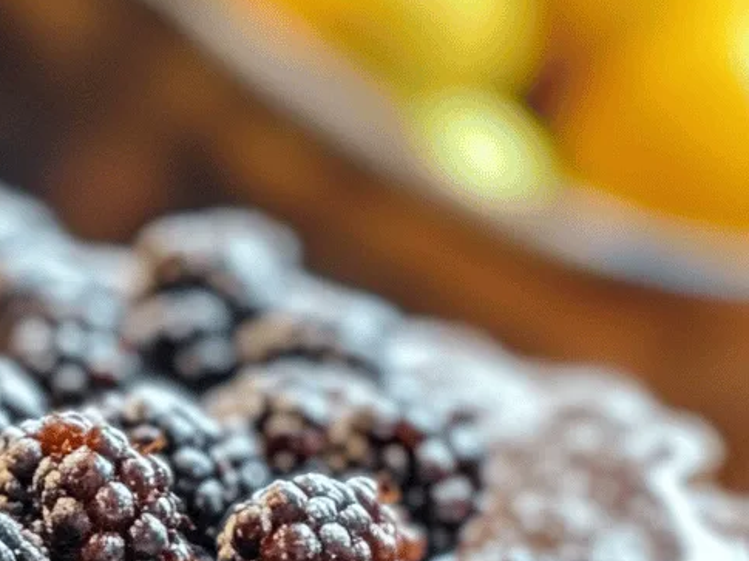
Measured point to point, the sugar-dusted blackberry at [365, 438] and point [535, 410] are five centimetres apart.
Along the camera's viewing axis, the sugar-dusted blackberry at [365, 438] is thirty-three centimetres out.
In this image, the depth of point [258, 28] is roughly forty-nine centimetres.
The distance between the lens and point [535, 410] is thirty-seven centimetres.
The camera sees point [195, 377] at a depth of thirty-five centimetres.
Point [195, 377] and point [258, 28] sit about fifteen centimetres from each other.
The range from the camera to point [325, 421] is thirty-three centimetres.
